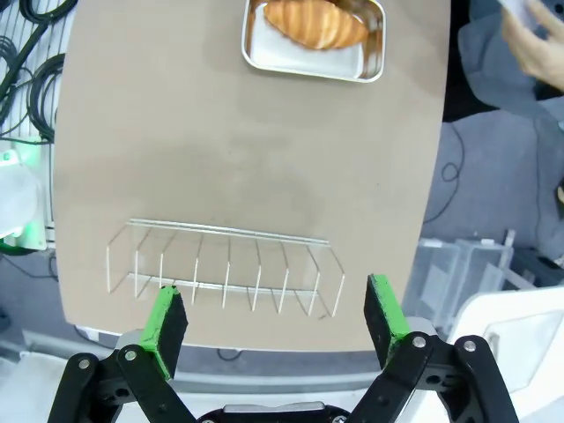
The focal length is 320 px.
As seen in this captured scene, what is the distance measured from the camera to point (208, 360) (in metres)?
1.677

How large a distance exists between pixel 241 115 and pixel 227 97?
0.032 metres

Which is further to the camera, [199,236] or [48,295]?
[48,295]

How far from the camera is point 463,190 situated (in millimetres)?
1446

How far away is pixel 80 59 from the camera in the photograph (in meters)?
0.379

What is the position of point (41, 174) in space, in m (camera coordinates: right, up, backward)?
(-0.491, 0.085, -0.506)

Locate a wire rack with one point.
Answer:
(225, 265)

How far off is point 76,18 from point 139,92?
19.1cm

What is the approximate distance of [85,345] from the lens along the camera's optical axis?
1.562m

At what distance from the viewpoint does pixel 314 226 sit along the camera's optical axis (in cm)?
46.7

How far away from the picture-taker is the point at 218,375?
1.702 m

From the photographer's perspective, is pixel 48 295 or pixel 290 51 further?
pixel 48 295

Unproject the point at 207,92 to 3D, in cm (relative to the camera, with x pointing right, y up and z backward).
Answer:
(-11.0, 17.5, -41.5)

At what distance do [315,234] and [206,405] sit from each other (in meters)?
1.718

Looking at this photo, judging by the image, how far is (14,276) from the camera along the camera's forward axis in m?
1.393

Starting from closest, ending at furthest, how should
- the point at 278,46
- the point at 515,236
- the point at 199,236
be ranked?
1. the point at 278,46
2. the point at 199,236
3. the point at 515,236

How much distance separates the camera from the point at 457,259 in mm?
1456

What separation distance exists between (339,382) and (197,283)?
5.478 ft
